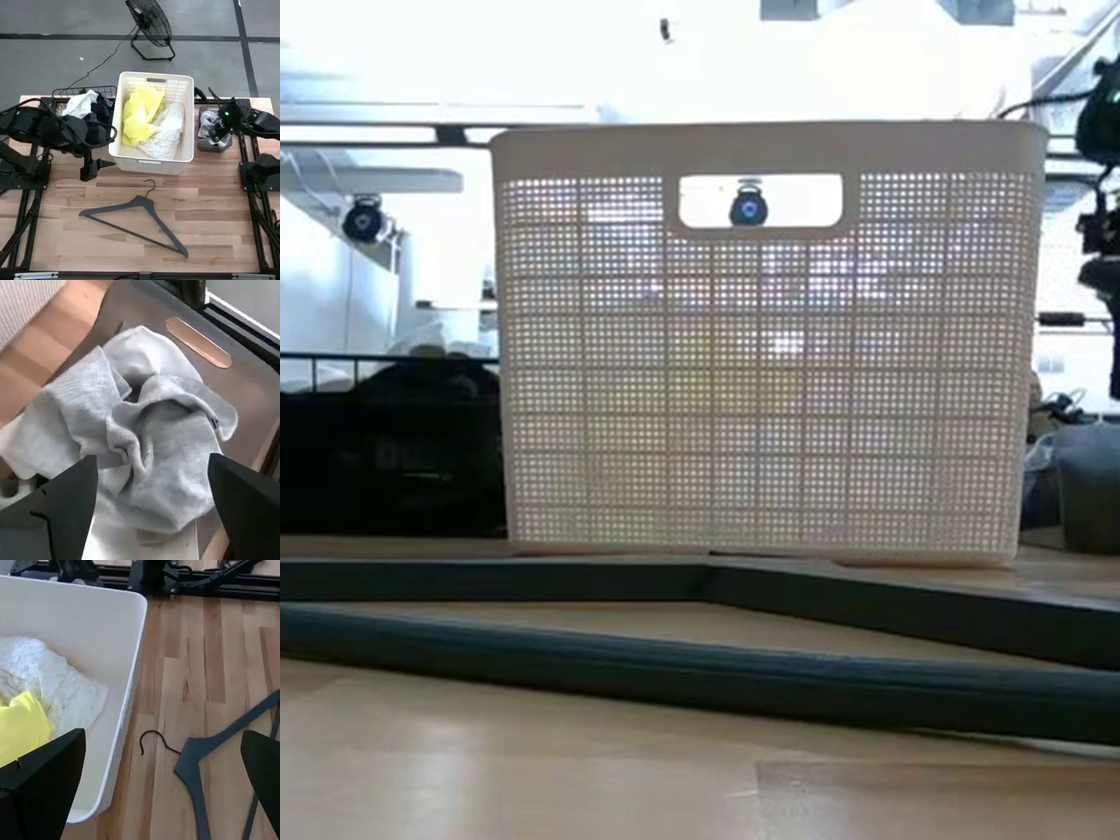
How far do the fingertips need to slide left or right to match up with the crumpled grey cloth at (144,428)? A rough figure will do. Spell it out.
left by four millimetres
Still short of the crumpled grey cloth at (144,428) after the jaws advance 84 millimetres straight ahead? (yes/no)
no
